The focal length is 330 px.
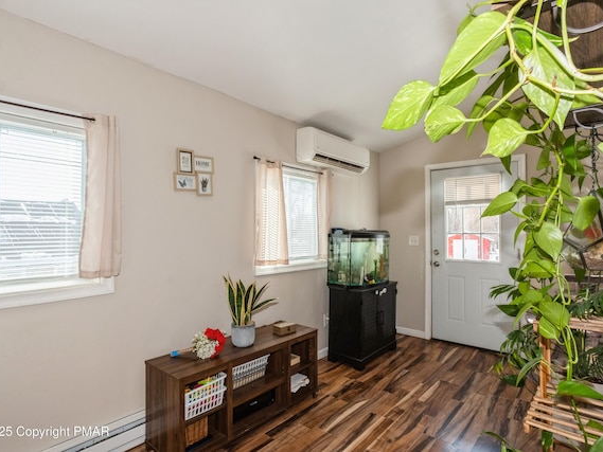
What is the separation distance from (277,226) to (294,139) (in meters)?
0.86

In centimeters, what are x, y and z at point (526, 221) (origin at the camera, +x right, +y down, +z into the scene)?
(39, -1, 57)

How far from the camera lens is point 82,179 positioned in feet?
6.36

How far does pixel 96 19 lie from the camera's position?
174 centimetres

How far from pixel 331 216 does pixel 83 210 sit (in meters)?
2.22

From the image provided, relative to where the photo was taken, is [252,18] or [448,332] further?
[448,332]

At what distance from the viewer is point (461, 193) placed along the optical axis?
12.2 feet

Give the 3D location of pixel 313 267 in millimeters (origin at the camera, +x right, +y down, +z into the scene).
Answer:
(117, 405, 3273)

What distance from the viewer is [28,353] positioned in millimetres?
1698

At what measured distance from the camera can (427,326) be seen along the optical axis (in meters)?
3.93

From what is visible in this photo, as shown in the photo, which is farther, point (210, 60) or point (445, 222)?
point (445, 222)

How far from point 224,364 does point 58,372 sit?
84cm

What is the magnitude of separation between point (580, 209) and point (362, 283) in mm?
2858

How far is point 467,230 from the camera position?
12.1ft

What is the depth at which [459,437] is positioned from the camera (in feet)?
6.90

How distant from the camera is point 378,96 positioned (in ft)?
9.40

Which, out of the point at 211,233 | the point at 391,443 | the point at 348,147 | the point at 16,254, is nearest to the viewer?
the point at 16,254

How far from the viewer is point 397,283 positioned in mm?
4083

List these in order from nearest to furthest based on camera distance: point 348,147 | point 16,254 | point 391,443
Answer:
point 16,254 < point 391,443 < point 348,147

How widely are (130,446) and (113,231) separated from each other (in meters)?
1.28

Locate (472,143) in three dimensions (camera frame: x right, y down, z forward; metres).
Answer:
(1.89, -0.91, 3.63)

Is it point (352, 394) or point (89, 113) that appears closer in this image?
point (89, 113)

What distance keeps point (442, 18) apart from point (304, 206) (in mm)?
1880
